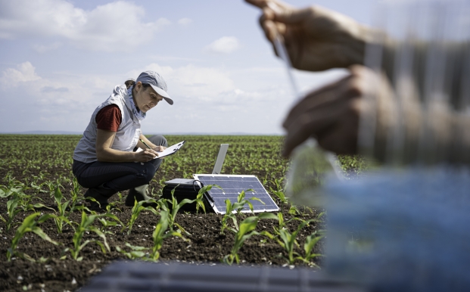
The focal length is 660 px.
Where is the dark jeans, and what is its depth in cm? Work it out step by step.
Pixel: (118, 172)
Edge pixels: (77, 180), (160, 163)
Span in the image = √((160 - 77)² + (180 - 163)²) = 85 px
Physical span ≈ 57.8 cm
Depth = focal length · physical span / span in the image = 660 · 57.8 / 85 = 448.8 cm
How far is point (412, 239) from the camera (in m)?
2.087
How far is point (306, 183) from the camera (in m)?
2.276
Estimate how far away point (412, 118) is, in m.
2.102
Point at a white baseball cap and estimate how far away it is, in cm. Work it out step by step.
Pixel: (155, 84)
Edge pixels: (142, 72), (172, 100)
Span in the image = √((172 - 142)² + (100 - 72)²) = 41 px
Physical span ≈ 28.1 cm
Depth = focal length · physical span / span in the image = 660 · 28.1 / 41 = 452.3 cm
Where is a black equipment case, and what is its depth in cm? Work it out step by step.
Pixel: (182, 192)
Edge pixels: (165, 185), (206, 209)
Span in the image = √((206 - 165)² + (209 - 185)²) = 48 px
Physical span ≈ 32.7 cm
Depth = focal length · physical span / span in the image = 660 · 32.7 / 48 = 449.6 cm
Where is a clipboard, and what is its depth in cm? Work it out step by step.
Pixel: (168, 150)
Edge pixels: (135, 151), (185, 141)
Span in the image = √((185 - 135)² + (151 - 141)²) = 51 px
Physical span ≈ 34.8 cm
Depth = focal length · physical span / span in the image = 660 · 34.8 / 51 = 450.4 cm
